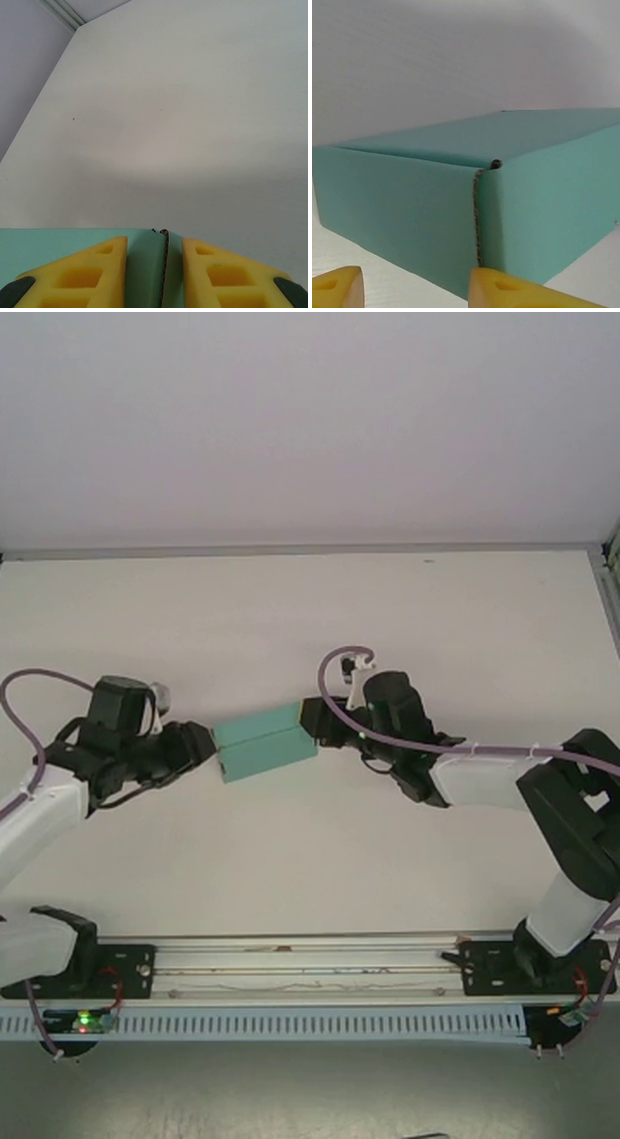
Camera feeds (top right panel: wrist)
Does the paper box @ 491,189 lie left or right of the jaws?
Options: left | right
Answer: right
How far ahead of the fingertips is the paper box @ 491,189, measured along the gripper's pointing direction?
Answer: 0.8 cm
